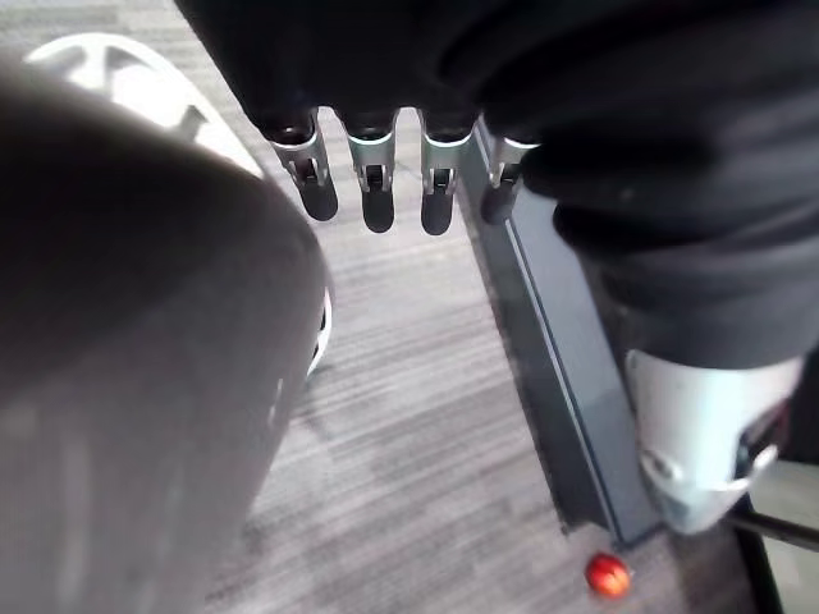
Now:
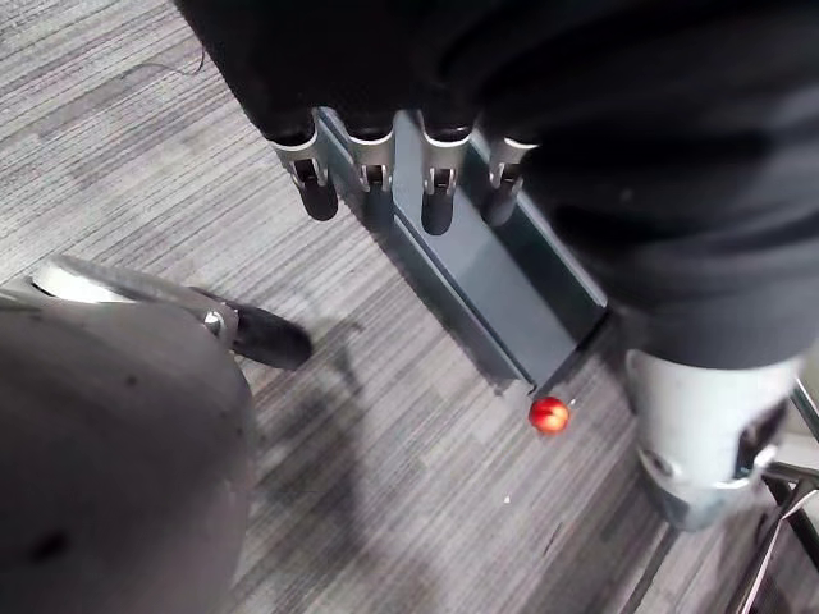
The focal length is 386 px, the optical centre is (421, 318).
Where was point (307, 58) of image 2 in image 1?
on the gripper
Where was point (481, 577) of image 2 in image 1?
out of view
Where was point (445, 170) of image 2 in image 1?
on the gripper
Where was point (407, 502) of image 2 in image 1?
[449, 608]
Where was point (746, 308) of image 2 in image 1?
on the gripper
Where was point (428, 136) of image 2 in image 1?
on the gripper
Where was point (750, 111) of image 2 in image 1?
on the gripper
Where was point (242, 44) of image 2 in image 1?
on the gripper
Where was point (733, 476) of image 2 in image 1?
on the gripper
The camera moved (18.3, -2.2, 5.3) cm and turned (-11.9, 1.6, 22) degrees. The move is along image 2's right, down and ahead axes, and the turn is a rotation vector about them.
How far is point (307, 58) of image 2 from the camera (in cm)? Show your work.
Match in image 1: it moves with the camera, so can't triangulate
Depth by eye ≈ 7.2 cm
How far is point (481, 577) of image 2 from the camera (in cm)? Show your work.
Match in image 1: out of view, so can't triangulate
Depth by eye ≈ 62.8 cm
